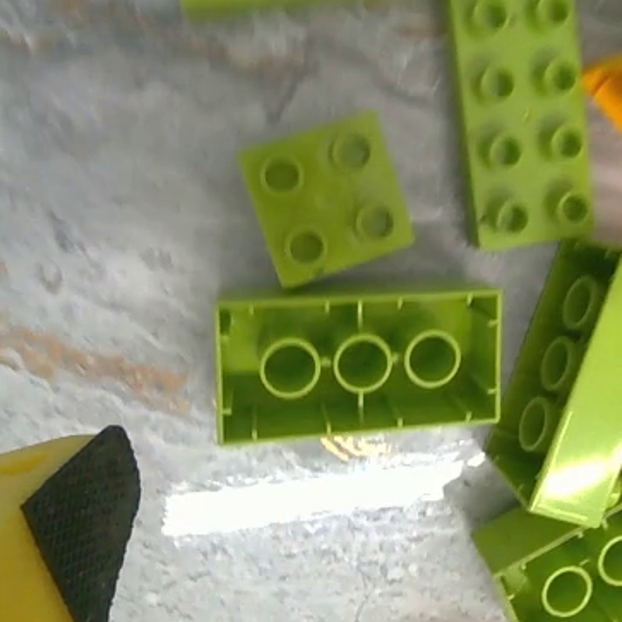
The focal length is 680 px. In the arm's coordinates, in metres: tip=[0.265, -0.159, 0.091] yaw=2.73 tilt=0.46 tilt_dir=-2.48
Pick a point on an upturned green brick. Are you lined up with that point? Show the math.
Upturned green brick: pixel (358, 364)
Spot straight below the gripper: (352, 364)
Error right in the image ≈ 0.002 m
Error up in the image ≈ -0.001 m
Image right, in the arm's axes = (cos(yaw), sin(yaw)) = (cos(2.73), sin(2.73)) = (-0.916, 0.400)
Image up, in the arm's axes = (-sin(yaw), cos(yaw)) = (-0.400, -0.916)
Move = error right · image right + error up · image up = 0.002 · (-0.916, 0.400) + (-0.001) · (-0.400, -0.916) = (-0.001, 0.002) m
Goal = tip + move = (0.265, -0.159) + (-0.001, 0.002) = (0.264, -0.157) m
Distance to move = √((-0.001)² + 0.002²) = 0.002 m
Lined up (within 0.02 m)? 0.002 < 0.02, so yes
